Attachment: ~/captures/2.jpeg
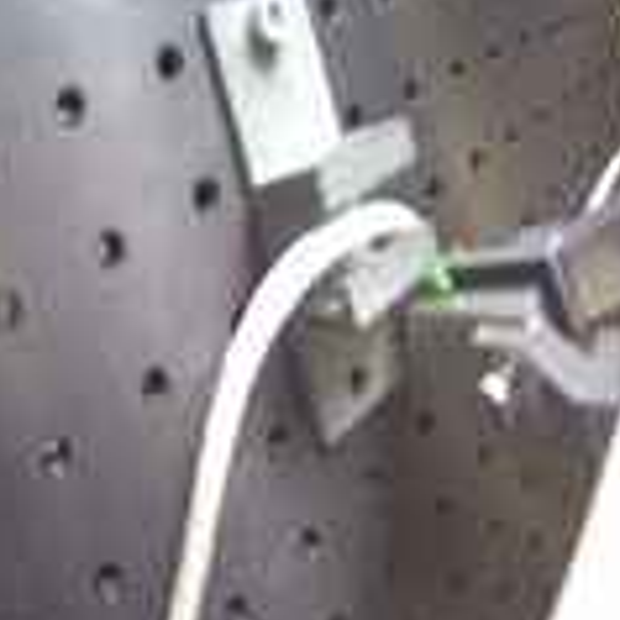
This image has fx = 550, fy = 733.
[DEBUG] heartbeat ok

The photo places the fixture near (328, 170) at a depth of 106 mm.
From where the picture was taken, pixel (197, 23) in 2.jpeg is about 118 mm away.
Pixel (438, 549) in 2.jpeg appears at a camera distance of 172 mm.
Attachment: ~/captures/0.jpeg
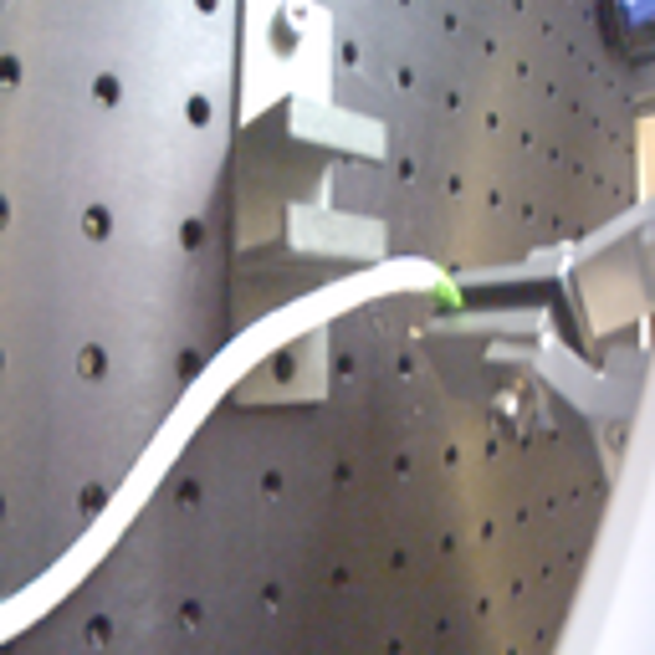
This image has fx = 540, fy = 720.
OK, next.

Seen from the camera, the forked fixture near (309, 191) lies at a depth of 143 mm.
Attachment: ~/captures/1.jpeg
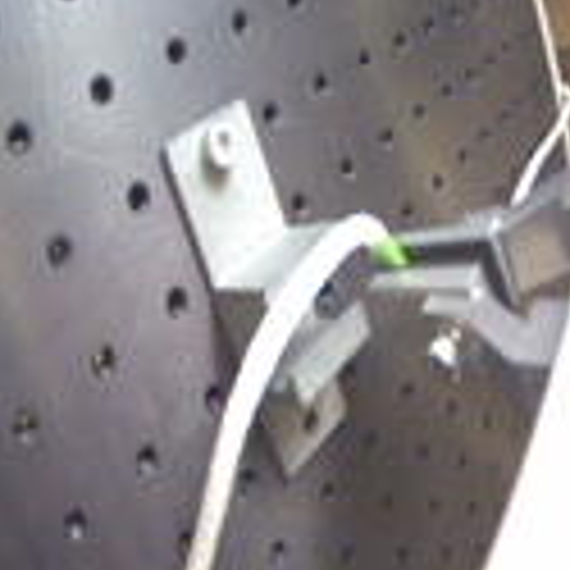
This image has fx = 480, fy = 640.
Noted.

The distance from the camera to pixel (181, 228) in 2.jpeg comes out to 118 mm.
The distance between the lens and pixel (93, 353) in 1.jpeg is 125 mm.
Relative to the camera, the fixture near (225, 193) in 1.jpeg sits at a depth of 134 mm.
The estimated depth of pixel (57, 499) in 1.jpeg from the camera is 108 mm.
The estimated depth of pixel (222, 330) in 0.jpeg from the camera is 133 mm.
